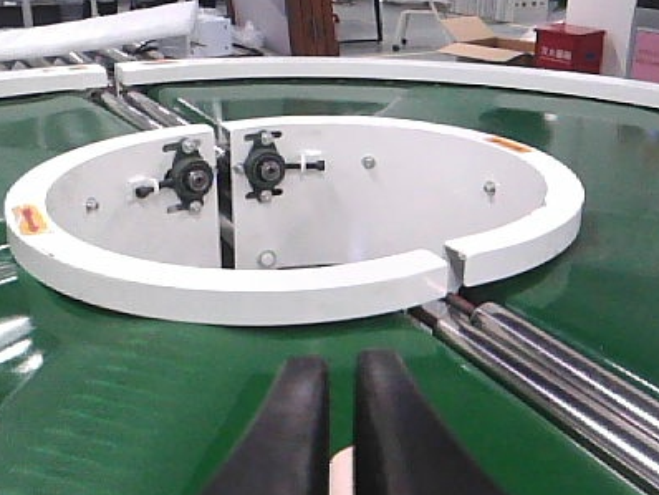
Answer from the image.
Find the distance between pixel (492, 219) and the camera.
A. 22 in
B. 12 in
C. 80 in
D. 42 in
D
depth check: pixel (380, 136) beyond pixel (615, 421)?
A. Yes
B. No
A
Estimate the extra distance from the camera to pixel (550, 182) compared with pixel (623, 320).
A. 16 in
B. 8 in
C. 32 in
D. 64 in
B
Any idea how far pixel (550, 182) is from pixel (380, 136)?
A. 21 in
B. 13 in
B
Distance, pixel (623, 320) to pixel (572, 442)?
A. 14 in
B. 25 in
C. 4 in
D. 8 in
D
